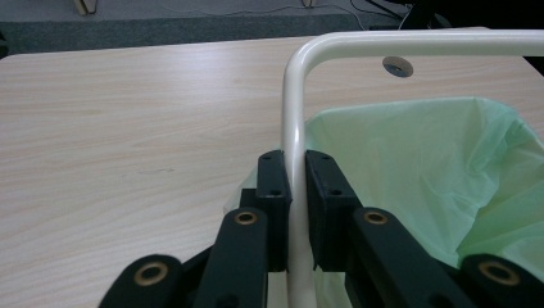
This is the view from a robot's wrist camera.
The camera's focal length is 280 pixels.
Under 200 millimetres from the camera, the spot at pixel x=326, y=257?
yes
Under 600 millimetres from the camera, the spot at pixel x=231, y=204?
yes
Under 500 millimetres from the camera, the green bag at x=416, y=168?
yes
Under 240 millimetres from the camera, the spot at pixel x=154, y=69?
no
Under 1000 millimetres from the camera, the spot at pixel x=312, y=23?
no
